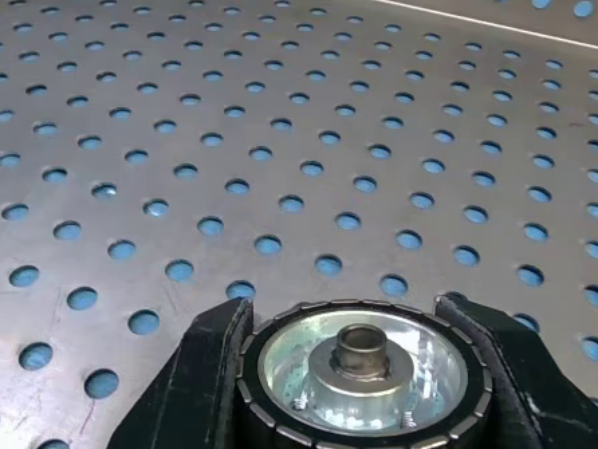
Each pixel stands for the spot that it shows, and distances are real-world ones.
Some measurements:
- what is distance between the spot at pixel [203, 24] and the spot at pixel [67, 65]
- 55 millimetres
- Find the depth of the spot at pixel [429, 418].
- 72 millimetres
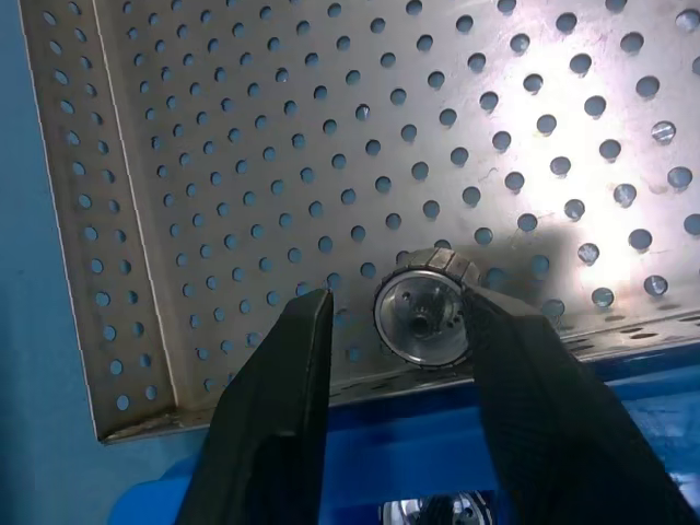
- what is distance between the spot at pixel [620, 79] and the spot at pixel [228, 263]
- 165 millimetres
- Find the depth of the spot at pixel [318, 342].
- 77 millimetres
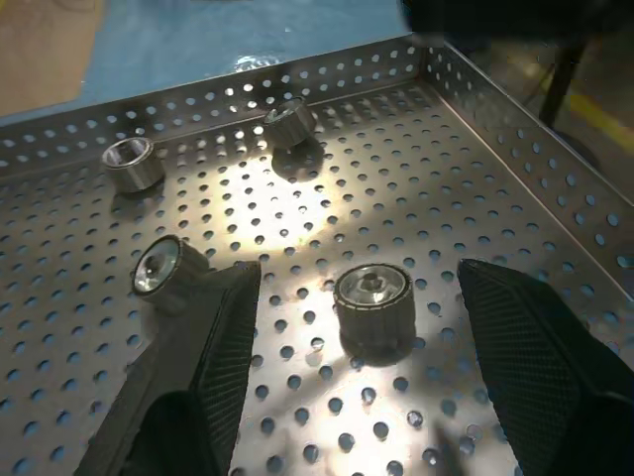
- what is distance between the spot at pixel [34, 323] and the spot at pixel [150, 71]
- 274 millimetres
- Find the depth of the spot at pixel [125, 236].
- 240 millimetres
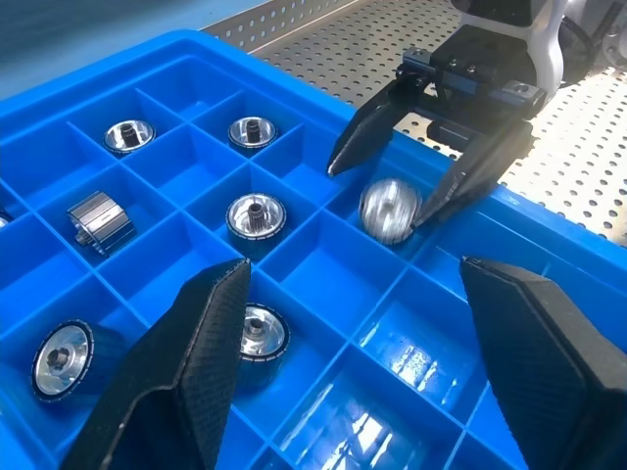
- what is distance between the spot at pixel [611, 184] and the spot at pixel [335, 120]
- 242 millimetres
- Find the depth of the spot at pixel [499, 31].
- 186 millimetres
